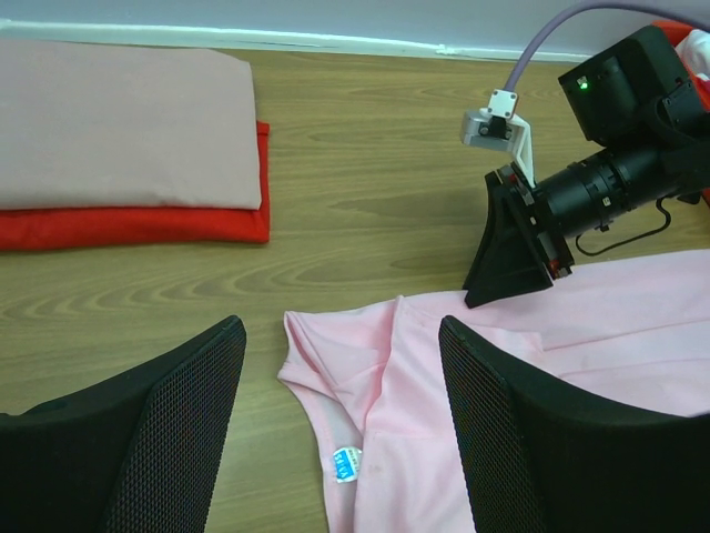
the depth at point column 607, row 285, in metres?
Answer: 0.483
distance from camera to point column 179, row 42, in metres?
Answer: 0.516
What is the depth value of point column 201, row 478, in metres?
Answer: 0.110
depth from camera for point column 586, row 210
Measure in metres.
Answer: 0.346
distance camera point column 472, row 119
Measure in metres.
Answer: 0.338
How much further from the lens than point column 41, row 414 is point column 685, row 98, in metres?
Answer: 0.241
